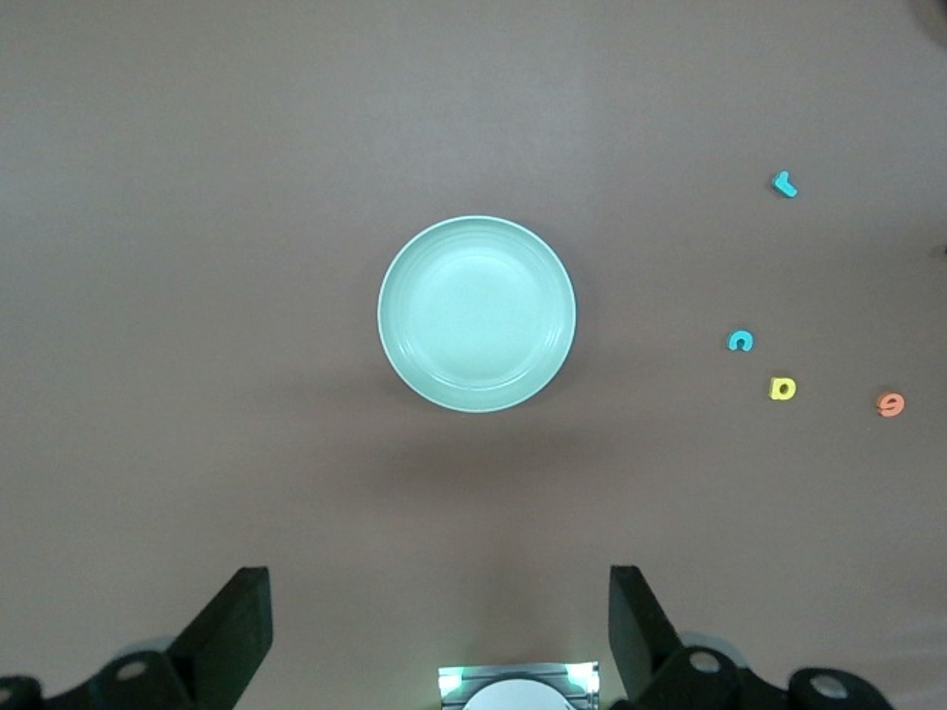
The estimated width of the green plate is 19.5 cm.
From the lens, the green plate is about 58.3 cm away.
